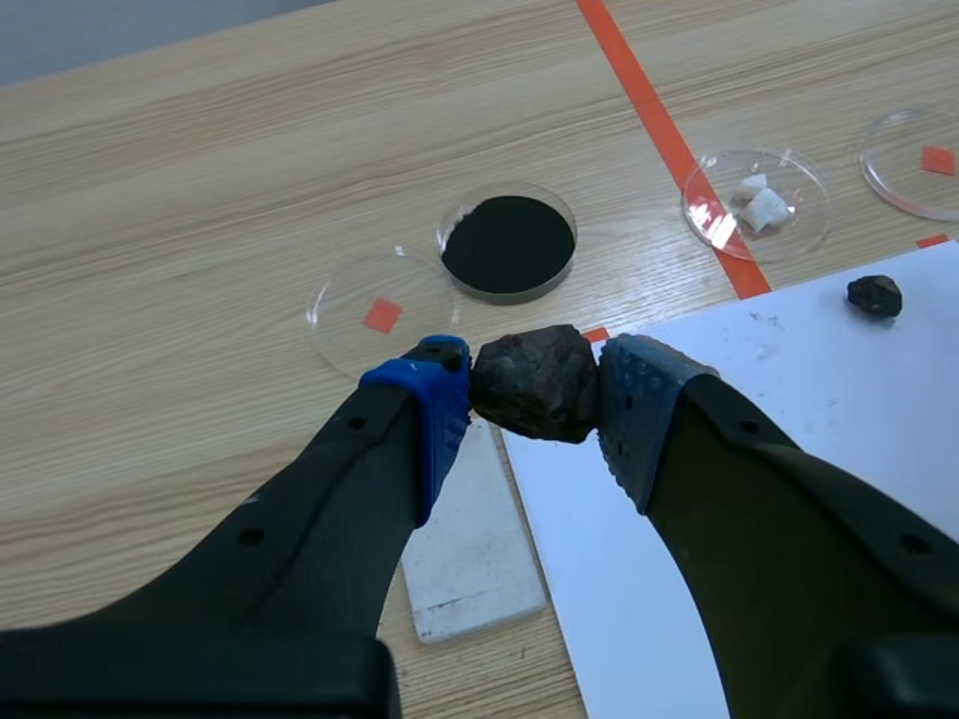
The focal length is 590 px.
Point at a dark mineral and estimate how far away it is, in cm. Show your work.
Position in the image: (534, 381)
Edges: (471, 384), (598, 384)
Apparent size = 598 - 471 = 127 px
Real size: about 3.2 cm
Distance = focal length * real size / apparent size = 590 * 3.2 / 127 = 14.9 cm
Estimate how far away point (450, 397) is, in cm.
13.4
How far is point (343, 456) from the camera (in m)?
0.094
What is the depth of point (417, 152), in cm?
42.8
